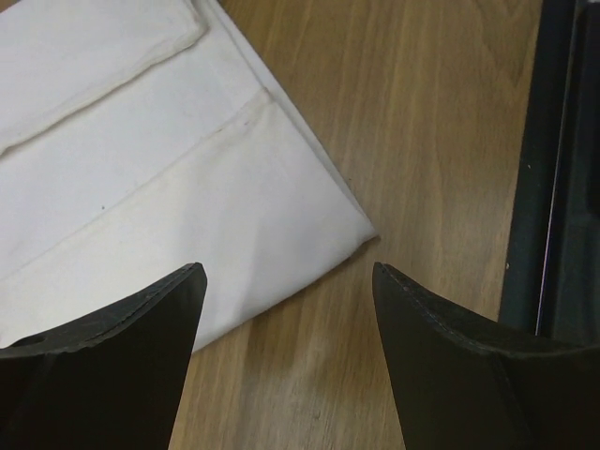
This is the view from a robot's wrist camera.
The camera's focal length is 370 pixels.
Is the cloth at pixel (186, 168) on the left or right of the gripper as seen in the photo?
Going by the photo, left.
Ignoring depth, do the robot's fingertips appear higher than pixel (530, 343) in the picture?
Yes.
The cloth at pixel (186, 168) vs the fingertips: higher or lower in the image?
In the image, the cloth at pixel (186, 168) appears higher than the fingertips.
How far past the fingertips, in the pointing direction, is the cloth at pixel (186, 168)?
Roughly 8.4cm ahead of the tips.
